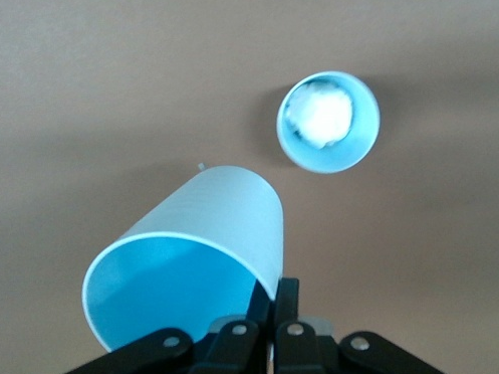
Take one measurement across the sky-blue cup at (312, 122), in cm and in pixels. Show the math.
Real size ≈ 8.3 cm
Opposite edges: (276, 122), (379, 122)
Size in the image = 379 - 276 = 103 px
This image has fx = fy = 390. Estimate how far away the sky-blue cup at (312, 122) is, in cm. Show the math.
Depth = focal length × real size / size in the image = 390 × 8.3 / 103 = 31.4 cm
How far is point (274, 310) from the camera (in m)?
0.136
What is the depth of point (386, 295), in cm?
43.5
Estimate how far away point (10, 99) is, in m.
0.347
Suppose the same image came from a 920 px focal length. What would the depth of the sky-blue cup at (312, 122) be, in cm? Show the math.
Depth = focal length × real size / size in the image = 920 × 8.3 / 103 = 74.1 cm
